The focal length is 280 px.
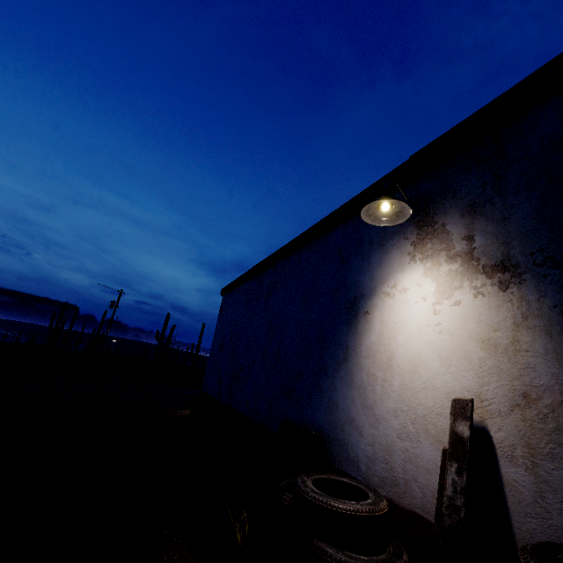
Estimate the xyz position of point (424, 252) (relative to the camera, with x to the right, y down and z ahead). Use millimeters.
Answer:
(1426, -285, 2809)

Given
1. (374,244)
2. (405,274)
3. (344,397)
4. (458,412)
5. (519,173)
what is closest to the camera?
(458,412)

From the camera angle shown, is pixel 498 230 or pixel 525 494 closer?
pixel 525 494

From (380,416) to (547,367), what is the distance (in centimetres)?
144

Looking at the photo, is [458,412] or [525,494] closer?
[525,494]

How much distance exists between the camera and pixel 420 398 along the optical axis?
2.43m

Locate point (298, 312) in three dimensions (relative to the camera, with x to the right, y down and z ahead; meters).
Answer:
(0.29, 0.53, 4.76)

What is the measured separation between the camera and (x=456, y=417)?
6.65 ft

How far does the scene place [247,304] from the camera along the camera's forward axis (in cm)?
729

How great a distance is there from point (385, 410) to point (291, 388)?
185cm

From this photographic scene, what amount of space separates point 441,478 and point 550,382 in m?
0.99

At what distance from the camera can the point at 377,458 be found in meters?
2.63

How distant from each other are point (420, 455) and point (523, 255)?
1739 millimetres

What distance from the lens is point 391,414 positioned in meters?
2.63

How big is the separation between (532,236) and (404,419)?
1.77m

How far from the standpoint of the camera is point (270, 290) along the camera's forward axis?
20.2 ft

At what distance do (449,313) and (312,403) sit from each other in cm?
215

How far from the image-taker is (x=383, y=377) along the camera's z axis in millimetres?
2826

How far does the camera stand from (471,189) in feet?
8.36

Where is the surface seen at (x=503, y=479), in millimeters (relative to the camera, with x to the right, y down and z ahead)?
(1409, 1259, 1786)

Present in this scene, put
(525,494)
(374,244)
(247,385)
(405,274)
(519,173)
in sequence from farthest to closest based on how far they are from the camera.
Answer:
(247,385) > (374,244) > (405,274) > (519,173) > (525,494)

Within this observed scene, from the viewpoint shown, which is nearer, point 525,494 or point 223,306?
point 525,494

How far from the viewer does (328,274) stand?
4262 mm
